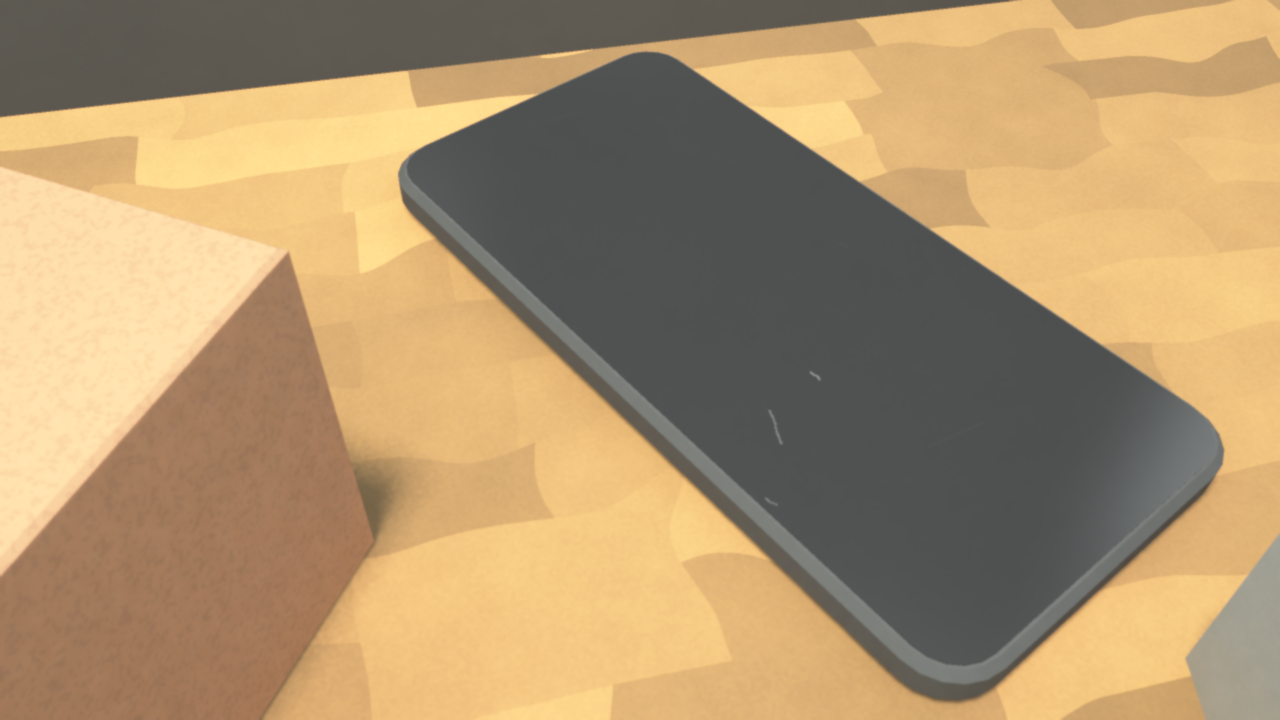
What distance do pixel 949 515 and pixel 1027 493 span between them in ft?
0.045

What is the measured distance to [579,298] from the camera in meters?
0.208

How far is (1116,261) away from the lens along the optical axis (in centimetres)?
22.9

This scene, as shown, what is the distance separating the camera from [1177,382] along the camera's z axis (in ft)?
0.679

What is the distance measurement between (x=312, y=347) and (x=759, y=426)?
7.6 centimetres

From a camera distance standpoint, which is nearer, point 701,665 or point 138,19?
point 701,665

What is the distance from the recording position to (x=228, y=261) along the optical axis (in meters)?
0.133

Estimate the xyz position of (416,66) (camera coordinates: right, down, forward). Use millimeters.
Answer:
(-111, -146, 567)

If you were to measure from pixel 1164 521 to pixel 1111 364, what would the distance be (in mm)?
32

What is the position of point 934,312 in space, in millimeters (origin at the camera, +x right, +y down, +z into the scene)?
(53, -9, 207)

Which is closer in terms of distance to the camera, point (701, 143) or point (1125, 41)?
point (701, 143)

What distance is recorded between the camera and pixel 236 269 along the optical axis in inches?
5.20

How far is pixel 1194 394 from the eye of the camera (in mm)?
205

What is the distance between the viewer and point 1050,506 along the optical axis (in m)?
0.178

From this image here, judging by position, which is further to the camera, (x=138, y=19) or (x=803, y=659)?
(x=138, y=19)

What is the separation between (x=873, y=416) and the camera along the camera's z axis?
19.0 centimetres

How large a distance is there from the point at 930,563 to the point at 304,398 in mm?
94

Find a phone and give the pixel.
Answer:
(820, 364)
